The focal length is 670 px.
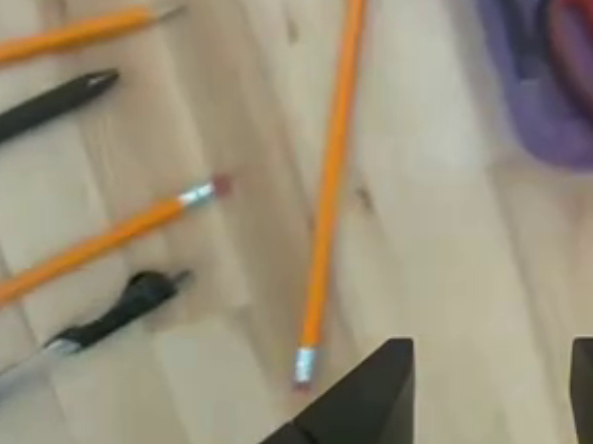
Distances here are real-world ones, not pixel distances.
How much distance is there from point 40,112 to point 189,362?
114mm

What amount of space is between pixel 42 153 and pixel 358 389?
0.783 ft

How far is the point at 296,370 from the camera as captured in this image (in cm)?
28.2

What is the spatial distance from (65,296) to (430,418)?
0.520 ft

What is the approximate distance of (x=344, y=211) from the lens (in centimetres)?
28.1

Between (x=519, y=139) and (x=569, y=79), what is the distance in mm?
32

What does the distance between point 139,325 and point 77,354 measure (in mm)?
27

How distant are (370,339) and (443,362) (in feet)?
0.107

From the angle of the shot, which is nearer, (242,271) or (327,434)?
(327,434)

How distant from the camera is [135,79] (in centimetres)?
28.8

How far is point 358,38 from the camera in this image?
0.277m

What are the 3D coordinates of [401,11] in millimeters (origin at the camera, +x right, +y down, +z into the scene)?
(44, -87, 277)

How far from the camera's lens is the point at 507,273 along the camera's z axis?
276mm

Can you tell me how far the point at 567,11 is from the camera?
0.861ft

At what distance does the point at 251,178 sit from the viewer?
0.934ft

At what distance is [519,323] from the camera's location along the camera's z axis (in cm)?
27.6

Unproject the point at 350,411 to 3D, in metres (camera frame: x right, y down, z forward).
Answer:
(0.006, 0.022, 0.076)

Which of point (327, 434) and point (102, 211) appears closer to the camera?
point (327, 434)

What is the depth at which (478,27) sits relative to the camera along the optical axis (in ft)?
0.900

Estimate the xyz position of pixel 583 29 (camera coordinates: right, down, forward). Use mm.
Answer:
(117, -79, 261)
